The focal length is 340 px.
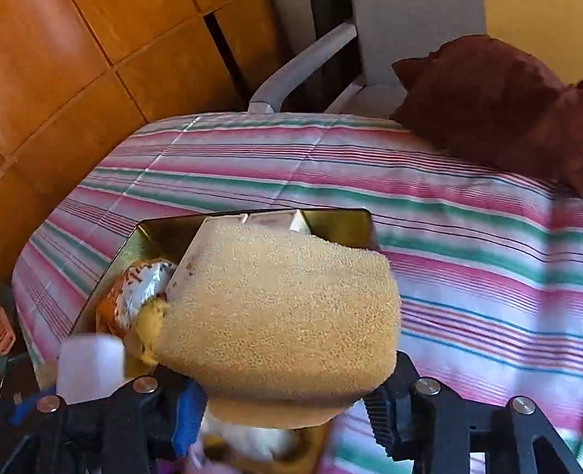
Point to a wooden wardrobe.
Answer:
[11, 12]

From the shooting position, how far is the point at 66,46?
2.096ft

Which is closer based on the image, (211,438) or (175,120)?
(211,438)

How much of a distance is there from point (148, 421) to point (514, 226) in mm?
303

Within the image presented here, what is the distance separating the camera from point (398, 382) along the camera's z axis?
0.263 feet

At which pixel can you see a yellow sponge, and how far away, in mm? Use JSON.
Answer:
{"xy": [284, 313], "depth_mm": 83}

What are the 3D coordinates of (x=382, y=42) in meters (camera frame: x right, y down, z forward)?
(0.253, -0.535, 0.794)

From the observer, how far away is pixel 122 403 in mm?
66

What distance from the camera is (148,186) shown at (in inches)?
20.92

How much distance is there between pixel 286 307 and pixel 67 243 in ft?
1.938

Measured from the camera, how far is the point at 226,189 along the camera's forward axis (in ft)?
1.428

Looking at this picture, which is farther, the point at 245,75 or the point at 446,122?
the point at 245,75

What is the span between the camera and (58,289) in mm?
431

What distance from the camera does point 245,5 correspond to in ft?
3.441

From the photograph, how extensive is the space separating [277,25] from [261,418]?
1.445 metres

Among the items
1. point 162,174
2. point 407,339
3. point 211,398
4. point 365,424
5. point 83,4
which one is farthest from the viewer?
point 83,4

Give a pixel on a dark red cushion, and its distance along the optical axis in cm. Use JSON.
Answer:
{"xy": [531, 106], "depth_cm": 22.1}

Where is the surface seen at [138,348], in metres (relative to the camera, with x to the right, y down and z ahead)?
(-0.129, 0.095, 0.252)

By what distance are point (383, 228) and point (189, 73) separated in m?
0.959

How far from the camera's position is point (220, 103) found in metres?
1.116
